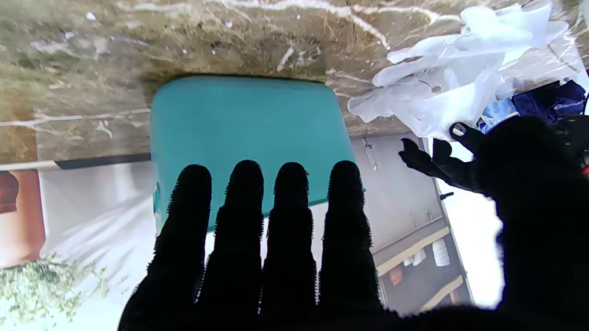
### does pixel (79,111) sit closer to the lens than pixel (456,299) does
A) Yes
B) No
A

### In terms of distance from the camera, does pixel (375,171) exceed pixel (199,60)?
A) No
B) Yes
B

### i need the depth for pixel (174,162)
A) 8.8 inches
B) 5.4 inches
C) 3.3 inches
A

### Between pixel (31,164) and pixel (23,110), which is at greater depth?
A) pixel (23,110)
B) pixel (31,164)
B

